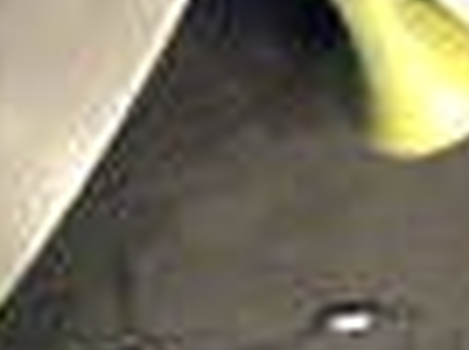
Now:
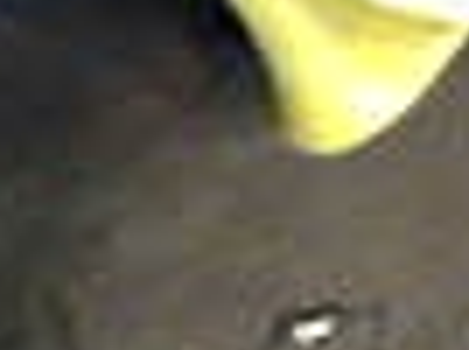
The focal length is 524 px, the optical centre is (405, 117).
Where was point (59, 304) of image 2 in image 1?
[122, 265]
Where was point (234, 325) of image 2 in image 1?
[279, 309]
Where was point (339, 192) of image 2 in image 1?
[397, 197]
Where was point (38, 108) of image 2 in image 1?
hidden
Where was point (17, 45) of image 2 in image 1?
hidden
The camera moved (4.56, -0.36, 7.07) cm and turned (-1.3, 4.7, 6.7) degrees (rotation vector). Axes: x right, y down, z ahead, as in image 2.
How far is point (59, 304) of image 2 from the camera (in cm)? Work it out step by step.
Same point in image 1: (122, 265)
Lens distortion: too large to triangulate
Estimated depth: about 86.9 cm
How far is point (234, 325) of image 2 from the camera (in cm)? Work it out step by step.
Same point in image 1: (279, 309)
Lens distortion: too large to triangulate
Estimated depth: about 113.6 cm
